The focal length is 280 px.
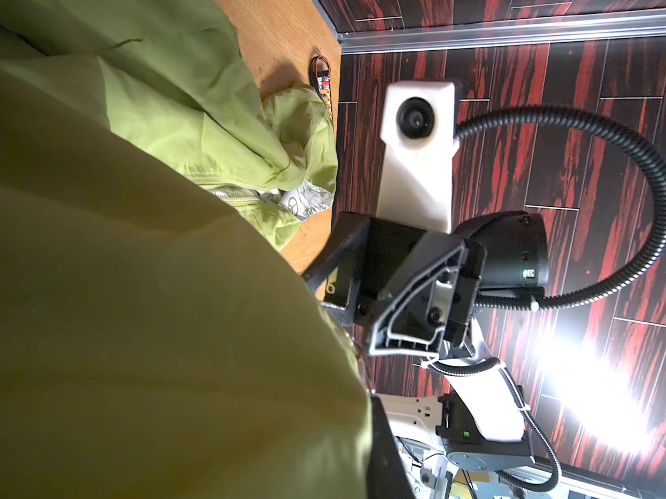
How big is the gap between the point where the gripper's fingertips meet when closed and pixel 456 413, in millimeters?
431

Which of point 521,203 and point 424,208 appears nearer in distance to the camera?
point 424,208

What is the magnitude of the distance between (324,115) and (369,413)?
19.82 inches

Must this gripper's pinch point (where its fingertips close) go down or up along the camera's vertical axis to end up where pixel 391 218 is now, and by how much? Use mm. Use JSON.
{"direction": "up", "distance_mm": 72}

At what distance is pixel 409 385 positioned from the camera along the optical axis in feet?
2.689

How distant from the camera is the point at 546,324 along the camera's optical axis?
66.3 cm

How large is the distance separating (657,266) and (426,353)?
0.780 metres

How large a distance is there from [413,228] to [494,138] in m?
0.640

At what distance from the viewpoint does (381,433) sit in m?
0.074

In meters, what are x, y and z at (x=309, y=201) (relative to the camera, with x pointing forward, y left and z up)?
(0.522, 0.040, 0.083)

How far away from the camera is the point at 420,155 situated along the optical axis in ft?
0.507

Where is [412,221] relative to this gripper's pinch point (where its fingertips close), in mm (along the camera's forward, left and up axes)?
(88, -45, 70)

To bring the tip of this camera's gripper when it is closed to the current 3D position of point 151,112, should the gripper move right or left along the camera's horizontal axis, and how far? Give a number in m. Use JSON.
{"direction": "left", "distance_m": 0.156}

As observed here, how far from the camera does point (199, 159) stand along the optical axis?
295 millimetres

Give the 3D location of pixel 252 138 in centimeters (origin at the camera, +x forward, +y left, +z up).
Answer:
(32.1, 8.7, 11.4)

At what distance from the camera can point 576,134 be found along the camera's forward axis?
59.2 centimetres

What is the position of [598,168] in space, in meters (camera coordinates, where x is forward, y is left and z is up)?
(0.583, -0.598, 0.172)

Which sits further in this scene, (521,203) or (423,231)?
(521,203)

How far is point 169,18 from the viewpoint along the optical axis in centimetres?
24.2

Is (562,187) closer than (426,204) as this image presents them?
No

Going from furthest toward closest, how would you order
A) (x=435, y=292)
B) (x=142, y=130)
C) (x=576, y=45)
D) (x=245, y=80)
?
1. (x=576, y=45)
2. (x=245, y=80)
3. (x=142, y=130)
4. (x=435, y=292)

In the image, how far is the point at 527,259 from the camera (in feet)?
0.669

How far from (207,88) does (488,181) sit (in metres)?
0.638

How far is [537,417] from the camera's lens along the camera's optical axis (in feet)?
2.301

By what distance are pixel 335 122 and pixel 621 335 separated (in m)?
0.852

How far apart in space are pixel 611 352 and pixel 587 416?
17.4cm

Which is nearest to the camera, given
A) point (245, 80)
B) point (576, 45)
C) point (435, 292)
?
point (435, 292)
